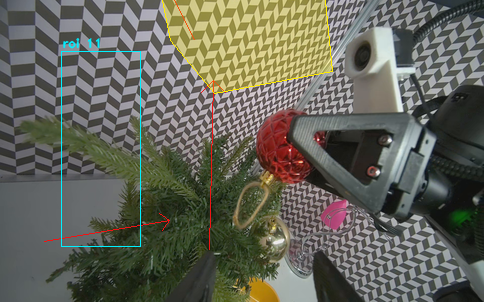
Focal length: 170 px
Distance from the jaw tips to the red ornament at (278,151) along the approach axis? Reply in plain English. 4.9 centimeters along the approach axis.
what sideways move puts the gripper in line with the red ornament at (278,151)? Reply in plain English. Estimate: 2.1 centimeters to the right.
